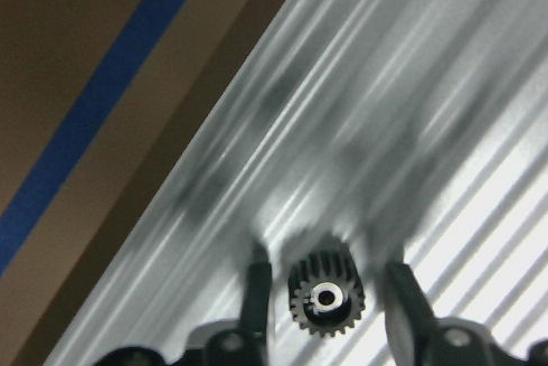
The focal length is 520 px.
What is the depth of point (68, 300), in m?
0.158
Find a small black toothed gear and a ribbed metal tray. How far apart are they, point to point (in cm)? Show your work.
Small black toothed gear: pixel (326, 288), depth ≈ 14.3 cm
Ribbed metal tray: pixel (435, 105), depth ≈ 14.4 cm
Gap across the image ≈ 5.9 cm
Depth gap = 14.4 - 14.3 = 0.1 cm
Straight-line distance = √(gap across the image² + depth gap²) = √(5.9² + 0.1²) = 5.9 cm
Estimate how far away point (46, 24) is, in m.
0.144
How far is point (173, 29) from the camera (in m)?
0.144
